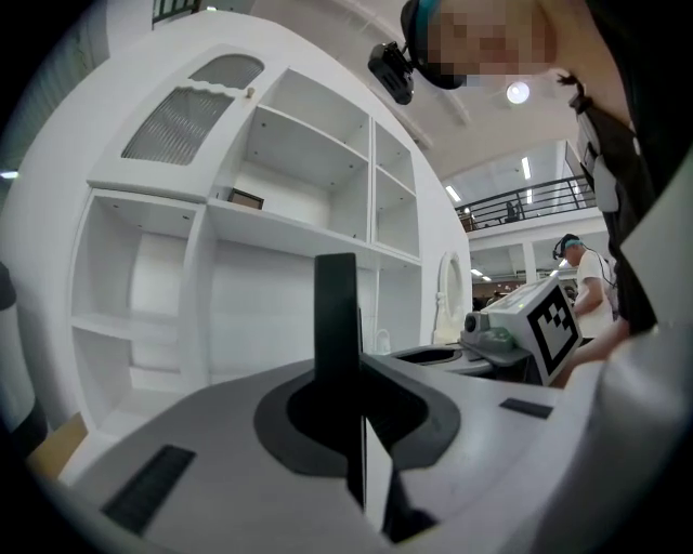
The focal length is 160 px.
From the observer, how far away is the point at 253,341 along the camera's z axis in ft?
1.566

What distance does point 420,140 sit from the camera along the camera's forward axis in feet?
11.328

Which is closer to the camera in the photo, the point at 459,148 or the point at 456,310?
the point at 456,310

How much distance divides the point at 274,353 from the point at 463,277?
2.057 m

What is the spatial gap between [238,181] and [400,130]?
1.556 m

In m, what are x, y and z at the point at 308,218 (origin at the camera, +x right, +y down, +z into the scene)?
(-0.160, -0.231, 0.601)

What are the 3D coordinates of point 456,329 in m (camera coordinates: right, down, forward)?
(0.926, 0.451, 1.237)

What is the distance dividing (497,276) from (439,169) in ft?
15.036

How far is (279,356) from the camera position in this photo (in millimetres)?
524

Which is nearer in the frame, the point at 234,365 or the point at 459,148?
the point at 234,365

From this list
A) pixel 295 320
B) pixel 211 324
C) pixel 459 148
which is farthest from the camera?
pixel 459 148

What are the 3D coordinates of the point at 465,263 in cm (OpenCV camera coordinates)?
(146.9, -18.0, 182.5)

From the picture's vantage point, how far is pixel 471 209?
3.749m

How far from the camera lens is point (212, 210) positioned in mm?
251

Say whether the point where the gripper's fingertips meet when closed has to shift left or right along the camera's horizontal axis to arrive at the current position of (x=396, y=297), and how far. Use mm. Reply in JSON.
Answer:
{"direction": "right", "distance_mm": 198}

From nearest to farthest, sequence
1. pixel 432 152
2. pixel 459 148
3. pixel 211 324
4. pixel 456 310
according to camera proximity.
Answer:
1. pixel 211 324
2. pixel 456 310
3. pixel 459 148
4. pixel 432 152

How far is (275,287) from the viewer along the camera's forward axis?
53.5 centimetres

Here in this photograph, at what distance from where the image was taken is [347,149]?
0.440m

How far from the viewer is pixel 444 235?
1.439m

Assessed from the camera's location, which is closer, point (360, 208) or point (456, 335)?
point (360, 208)

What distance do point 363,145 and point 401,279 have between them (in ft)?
1.867

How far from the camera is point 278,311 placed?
1.759 feet

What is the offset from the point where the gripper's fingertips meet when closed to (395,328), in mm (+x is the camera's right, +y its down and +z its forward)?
(192, 167, 566)

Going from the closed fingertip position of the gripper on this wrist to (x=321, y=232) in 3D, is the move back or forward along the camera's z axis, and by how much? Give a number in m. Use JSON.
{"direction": "forward", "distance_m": 0.259}

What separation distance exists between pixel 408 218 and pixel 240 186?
66.3 centimetres

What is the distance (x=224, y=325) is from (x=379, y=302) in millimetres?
633

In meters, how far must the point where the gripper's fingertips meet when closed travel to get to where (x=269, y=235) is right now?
0.391
